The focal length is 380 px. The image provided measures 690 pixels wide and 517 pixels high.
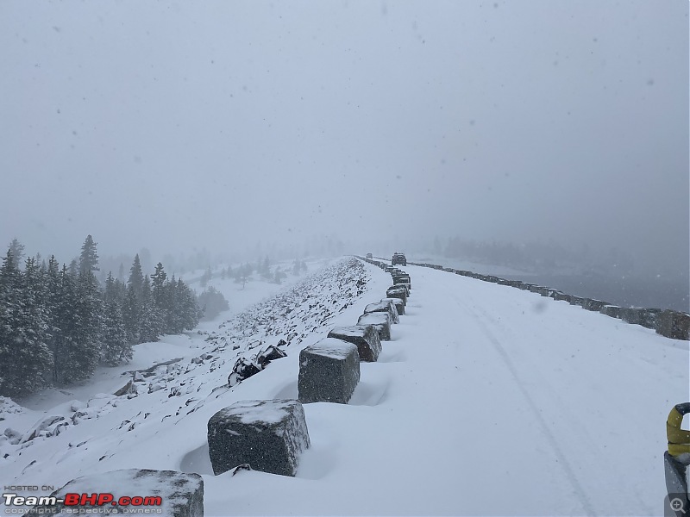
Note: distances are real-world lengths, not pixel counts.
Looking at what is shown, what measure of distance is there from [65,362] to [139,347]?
714 cm

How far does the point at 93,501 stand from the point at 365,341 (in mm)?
3630

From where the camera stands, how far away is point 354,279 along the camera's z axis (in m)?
22.8

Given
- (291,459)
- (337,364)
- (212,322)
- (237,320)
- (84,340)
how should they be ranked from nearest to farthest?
(291,459) → (337,364) → (84,340) → (237,320) → (212,322)

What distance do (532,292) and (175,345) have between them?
35023 millimetres

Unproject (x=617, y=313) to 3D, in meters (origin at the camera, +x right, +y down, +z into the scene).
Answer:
(6.73, 1.36, 9.31)

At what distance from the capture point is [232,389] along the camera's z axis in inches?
213

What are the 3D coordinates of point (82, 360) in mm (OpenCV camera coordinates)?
(-20089, 7818, 28781)

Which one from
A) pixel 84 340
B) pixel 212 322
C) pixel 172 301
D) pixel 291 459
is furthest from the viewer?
pixel 212 322

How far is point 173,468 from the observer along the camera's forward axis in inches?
126

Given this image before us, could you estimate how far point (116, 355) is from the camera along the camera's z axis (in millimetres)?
31672

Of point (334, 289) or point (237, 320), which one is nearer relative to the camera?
point (334, 289)

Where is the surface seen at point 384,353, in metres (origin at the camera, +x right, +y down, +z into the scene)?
(0.60, 1.45, 5.74)

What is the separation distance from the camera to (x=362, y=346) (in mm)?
5156

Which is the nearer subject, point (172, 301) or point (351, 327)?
point (351, 327)

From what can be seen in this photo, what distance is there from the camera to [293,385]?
4.64 metres

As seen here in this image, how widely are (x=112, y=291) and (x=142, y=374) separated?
32.1m

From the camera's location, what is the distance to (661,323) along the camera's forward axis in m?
7.34

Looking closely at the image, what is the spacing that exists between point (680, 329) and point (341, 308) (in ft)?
25.3

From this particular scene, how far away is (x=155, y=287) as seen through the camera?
48.7m

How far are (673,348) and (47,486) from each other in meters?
9.71

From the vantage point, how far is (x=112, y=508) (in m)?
1.75

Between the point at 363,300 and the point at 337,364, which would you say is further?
the point at 363,300
